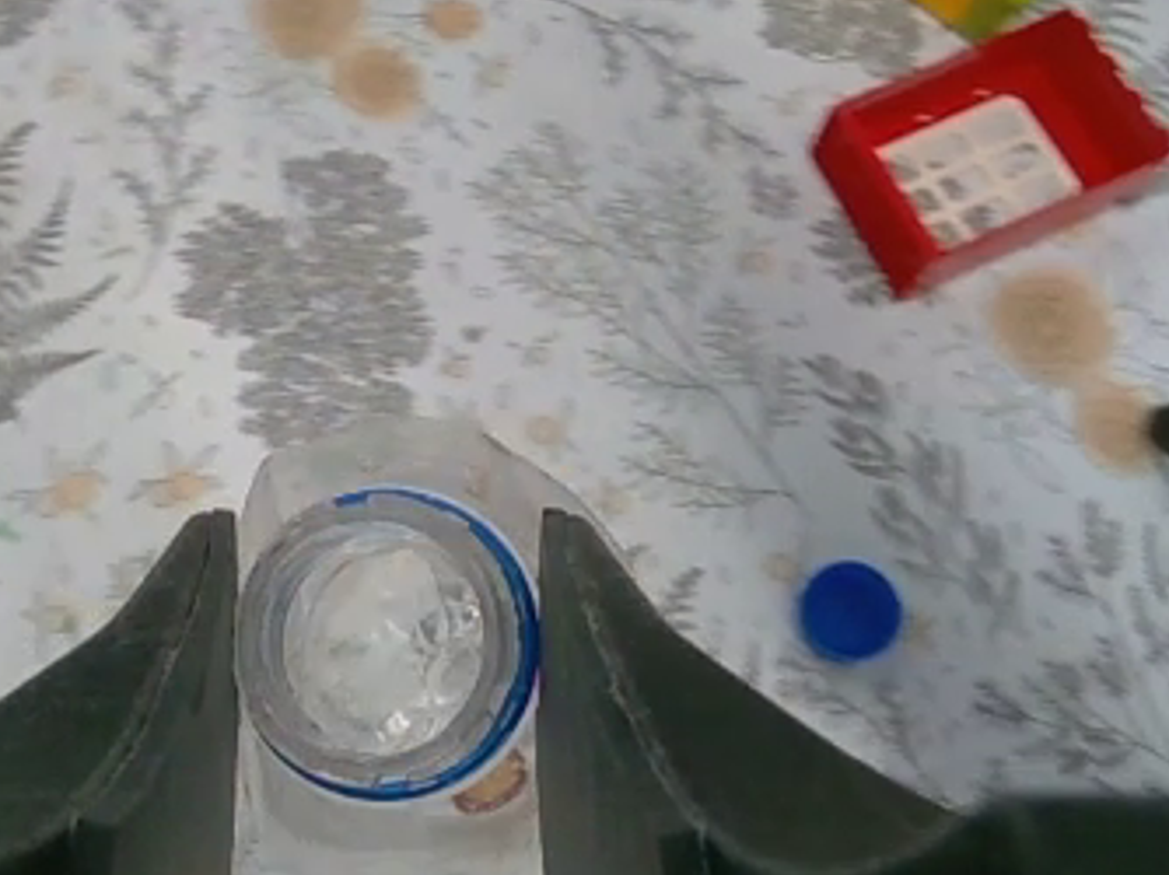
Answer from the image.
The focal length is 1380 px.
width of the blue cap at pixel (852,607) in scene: 3.0cm
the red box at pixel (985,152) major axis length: 10.5cm
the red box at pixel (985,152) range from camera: 48.6cm
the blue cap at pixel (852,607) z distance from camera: 42.5cm
